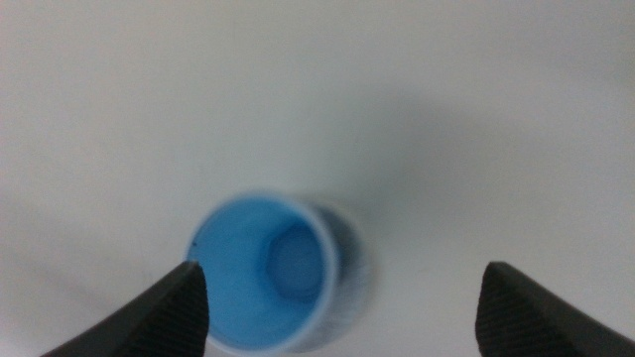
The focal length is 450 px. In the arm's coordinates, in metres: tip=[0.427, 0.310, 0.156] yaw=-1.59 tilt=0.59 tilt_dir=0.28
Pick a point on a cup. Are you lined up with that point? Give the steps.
Cup: pixel (279, 252)
Going straight down, the gripper lands at: (377, 288)
Gap right in the picture: about -0.057 m
Gap up in the picture: about 0.021 m
Picture right, in the arm's axes = (cos(yaw), sin(yaw)) = (cos(-1.59), sin(-1.59)) = (-0.019, -1.000)
Picture up, in the arm's axes = (-sin(yaw), cos(yaw)) = (1.000, -0.019)
Move = gap right * picture right + gap up * picture up = -0.057 * (-0.019, -1.000) + 0.021 * (1.000, -0.019) = (0.022, 0.057) m
Goal = tip + move = (0.427, 0.310) + (0.022, 0.057) = (0.449, 0.367) m
Distance to move = sqrt(0.022^2 + 0.057^2) = 0.061 m
Lined up (within 0.02 m)? 0.061 >= 0.02, so no
